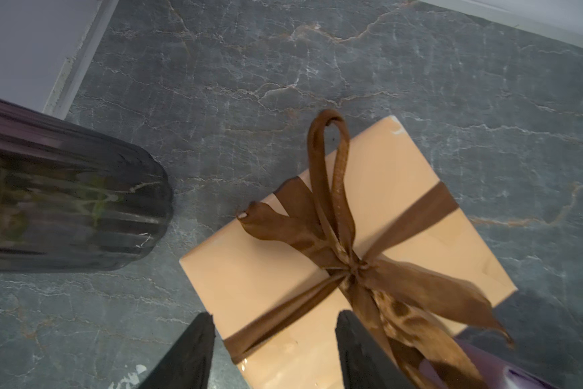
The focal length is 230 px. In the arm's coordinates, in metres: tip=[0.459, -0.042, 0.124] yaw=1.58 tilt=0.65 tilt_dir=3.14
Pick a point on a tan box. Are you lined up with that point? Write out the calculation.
Tan box: pixel (252, 278)
Where the gripper would land if lowered straight down: (270, 298)
Gap right in the picture: about -0.012 m
Gap up in the picture: about 0.011 m
Picture right, in the arm's axes = (cos(yaw), sin(yaw)) = (cos(1.58), sin(1.58)) = (-0.009, 1.000)
Picture up, in the arm's axes = (-sin(yaw), cos(yaw)) = (-1.000, -0.009)
Move = gap right * picture right + gap up * picture up = -0.012 * (-0.009, 1.000) + 0.011 * (-1.000, -0.009) = (-0.011, -0.012) m
New position = tip + move = (0.459, -0.042) + (-0.011, -0.012) = (0.448, -0.054) m
Distance to move = sqrt((-0.011)^2 + (-0.012)^2) = 0.016 m
Lined up (within 0.02 m)? 0.016 < 0.02, so yes
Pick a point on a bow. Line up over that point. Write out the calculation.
Bow: pixel (346, 268)
Where the gripper would land if lowered straight down: (270, 298)
Gap right in the picture: about 0.045 m
Gap up in the picture: about 0.018 m
Picture right, in the arm's axes = (cos(yaw), sin(yaw)) = (cos(1.58), sin(1.58)) = (-0.009, 1.000)
Picture up, in the arm's axes = (-sin(yaw), cos(yaw)) = (-1.000, -0.009)
Move = gap right * picture right + gap up * picture up = 0.045 * (-0.009, 1.000) + 0.018 * (-1.000, -0.009) = (-0.018, 0.045) m
New position = tip + move = (0.459, -0.042) + (-0.018, 0.045) = (0.441, 0.003) m
Distance to move = sqrt((-0.018)^2 + 0.045^2) = 0.048 m
Lined up before the move (within 0.02 m)? 0.048 >= 0.02, so no
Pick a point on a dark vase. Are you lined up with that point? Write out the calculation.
Dark vase: pixel (50, 208)
Where the gripper would land if lowered straight down: (270, 298)
Gap right in the picture: about -0.114 m
Gap up in the picture: about 0.049 m
Picture right, in the arm's axes = (cos(yaw), sin(yaw)) = (cos(1.58), sin(1.58)) = (-0.009, 1.000)
Picture up, in the arm's axes = (-sin(yaw), cos(yaw)) = (-1.000, -0.009)
Move = gap right * picture right + gap up * picture up = -0.114 * (-0.009, 1.000) + 0.049 * (-1.000, -0.009) = (-0.048, -0.114) m
New position = tip + move = (0.459, -0.042) + (-0.048, -0.114) = (0.411, -0.156) m
Distance to move = sqrt((-0.048)^2 + (-0.114)^2) = 0.124 m
Lined up (within 0.02 m)? 0.124 >= 0.02, so no
